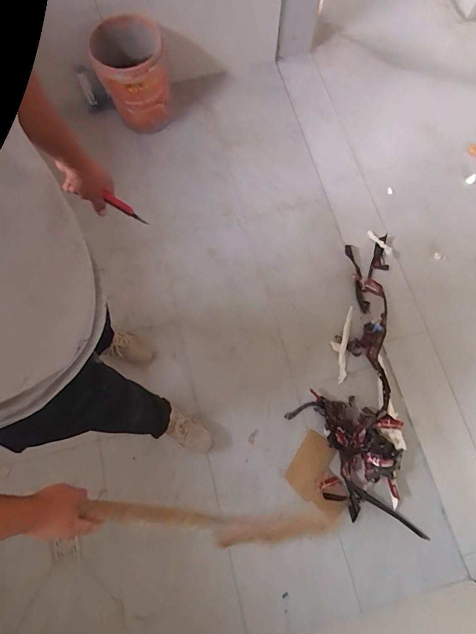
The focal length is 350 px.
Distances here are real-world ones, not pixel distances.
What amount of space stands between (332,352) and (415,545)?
736 millimetres

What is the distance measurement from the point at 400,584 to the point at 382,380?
0.686 metres

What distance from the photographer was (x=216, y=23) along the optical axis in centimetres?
160.9

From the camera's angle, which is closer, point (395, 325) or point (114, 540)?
point (114, 540)

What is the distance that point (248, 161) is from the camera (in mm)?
1702

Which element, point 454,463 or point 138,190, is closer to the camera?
point 454,463

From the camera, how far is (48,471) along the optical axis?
1.247m

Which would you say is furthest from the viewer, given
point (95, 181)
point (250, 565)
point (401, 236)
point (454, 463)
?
point (401, 236)

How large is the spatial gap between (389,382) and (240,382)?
0.595 meters

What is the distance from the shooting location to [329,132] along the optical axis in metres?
1.710

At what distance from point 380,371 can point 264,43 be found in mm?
1602

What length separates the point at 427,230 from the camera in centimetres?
160.4

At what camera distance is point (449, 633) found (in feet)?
3.345

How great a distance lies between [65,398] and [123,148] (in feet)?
4.709

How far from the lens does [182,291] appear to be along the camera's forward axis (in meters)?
1.590

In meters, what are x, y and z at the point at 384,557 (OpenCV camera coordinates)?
(0.519, 0.852, 1.231)

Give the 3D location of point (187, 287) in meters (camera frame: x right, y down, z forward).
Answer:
(-0.235, -0.137, 1.599)

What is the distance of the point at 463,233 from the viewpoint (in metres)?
1.585

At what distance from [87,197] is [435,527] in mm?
1554

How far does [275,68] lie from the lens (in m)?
1.748

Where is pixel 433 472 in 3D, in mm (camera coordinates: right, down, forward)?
(774, 618, 1379)

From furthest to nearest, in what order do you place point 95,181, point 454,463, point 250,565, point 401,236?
point 401,236, point 454,463, point 250,565, point 95,181
